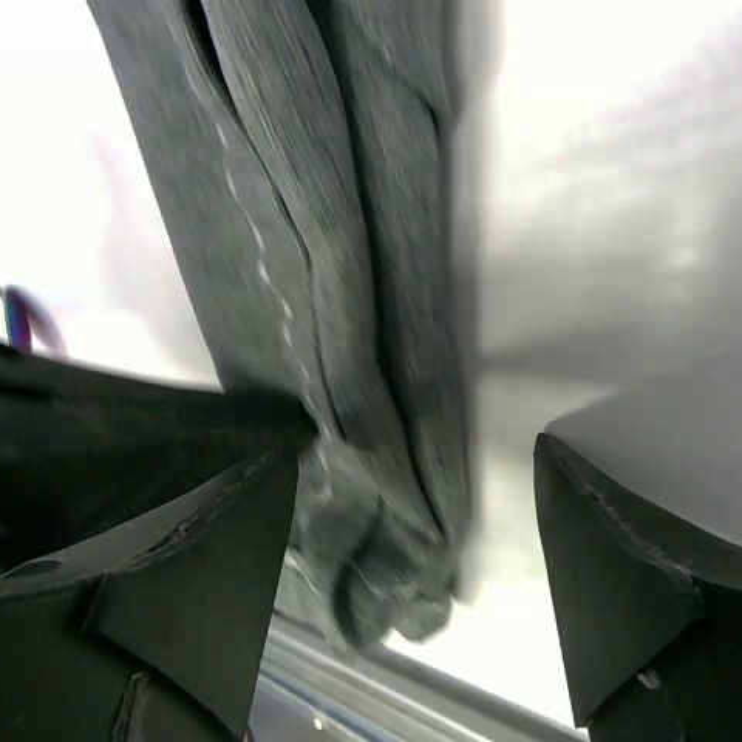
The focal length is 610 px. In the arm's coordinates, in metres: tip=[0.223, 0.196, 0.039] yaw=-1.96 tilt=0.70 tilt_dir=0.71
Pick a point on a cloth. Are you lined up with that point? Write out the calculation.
Cloth: pixel (289, 119)
Where the gripper would land if it went straight down: (448, 425)
Offset right in the image ≈ -0.026 m
Offset up in the image ≈ 0.075 m
Image right, in the arm's axes = (cos(yaw), sin(yaw)) = (cos(-1.96), sin(-1.96)) = (-0.379, -0.925)
Image up, in the arm's axes = (-sin(yaw), cos(yaw)) = (0.925, -0.379)
Move = offset right · image right + offset up · image up = -0.026 · (-0.379, -0.925) + 0.075 · (0.925, -0.379) = (0.079, -0.004) m
Target = tip + move = (0.223, 0.196) + (0.079, -0.004) = (0.302, 0.192) m
Length of the move = √(0.079² + (-0.004)²) = 0.079 m
Lined up (within 0.02 m)? 0.079 ≥ 0.02, so no
